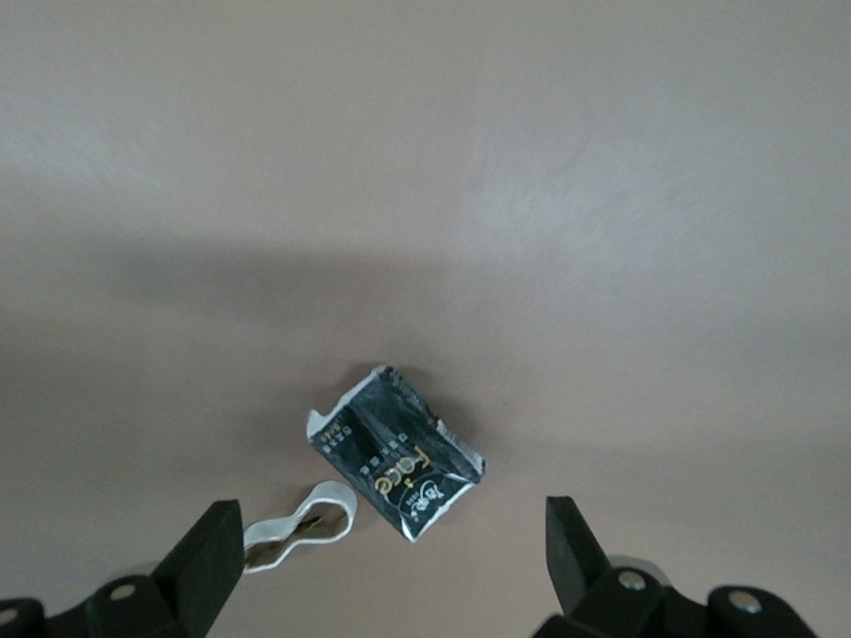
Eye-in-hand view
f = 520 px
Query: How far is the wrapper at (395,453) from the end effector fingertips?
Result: About 6.8 centimetres straight-line.
